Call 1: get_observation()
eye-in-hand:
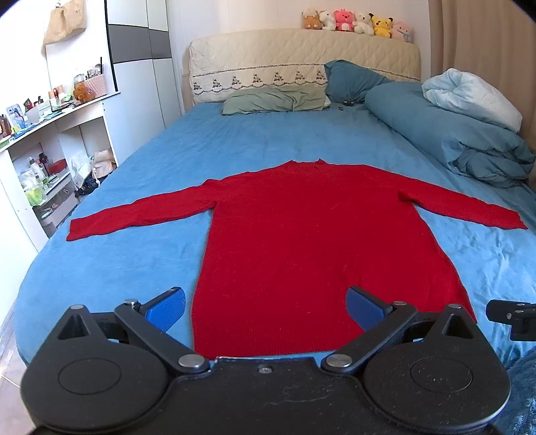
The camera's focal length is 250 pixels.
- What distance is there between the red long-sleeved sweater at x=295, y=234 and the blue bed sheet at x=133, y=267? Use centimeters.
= 31.4
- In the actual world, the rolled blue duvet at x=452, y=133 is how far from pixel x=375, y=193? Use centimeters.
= 41.2
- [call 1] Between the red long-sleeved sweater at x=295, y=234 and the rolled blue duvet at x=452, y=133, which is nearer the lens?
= red long-sleeved sweater
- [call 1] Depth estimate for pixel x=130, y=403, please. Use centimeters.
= 4.0
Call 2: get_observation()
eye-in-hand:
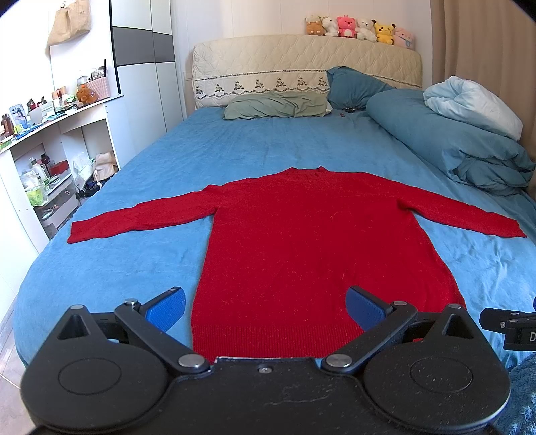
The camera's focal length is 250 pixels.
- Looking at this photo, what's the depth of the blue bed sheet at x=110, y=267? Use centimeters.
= 43.4
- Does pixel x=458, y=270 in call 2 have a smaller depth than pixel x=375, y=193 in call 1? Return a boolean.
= True
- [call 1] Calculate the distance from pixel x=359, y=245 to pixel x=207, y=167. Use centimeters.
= 53.9
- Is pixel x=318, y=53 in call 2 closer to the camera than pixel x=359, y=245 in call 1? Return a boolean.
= False
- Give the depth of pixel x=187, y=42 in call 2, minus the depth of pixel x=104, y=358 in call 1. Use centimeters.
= 156.0
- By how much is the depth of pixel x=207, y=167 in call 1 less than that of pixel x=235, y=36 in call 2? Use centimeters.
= 81.1
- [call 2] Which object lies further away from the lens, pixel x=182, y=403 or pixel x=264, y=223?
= pixel x=264, y=223
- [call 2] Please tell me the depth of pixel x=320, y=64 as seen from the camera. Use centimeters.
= 154.4
